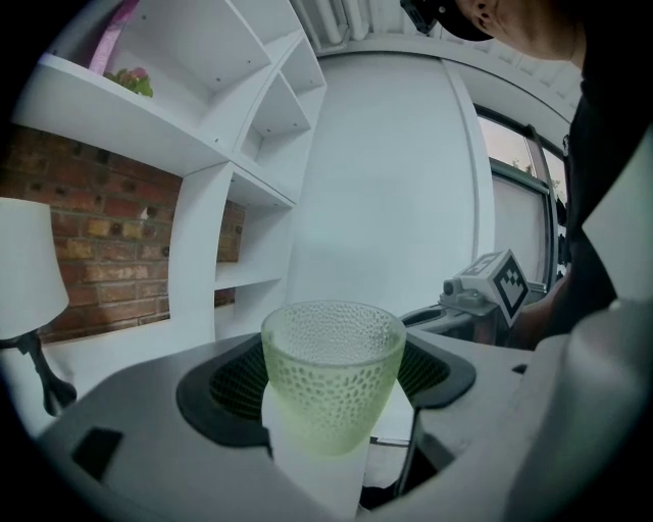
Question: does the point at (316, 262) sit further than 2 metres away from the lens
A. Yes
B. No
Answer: B

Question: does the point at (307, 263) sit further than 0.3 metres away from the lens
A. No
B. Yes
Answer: B

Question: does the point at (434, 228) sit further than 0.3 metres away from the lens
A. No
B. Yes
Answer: B

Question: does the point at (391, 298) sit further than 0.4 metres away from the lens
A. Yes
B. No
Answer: A

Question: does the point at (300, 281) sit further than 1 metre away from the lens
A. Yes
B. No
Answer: B

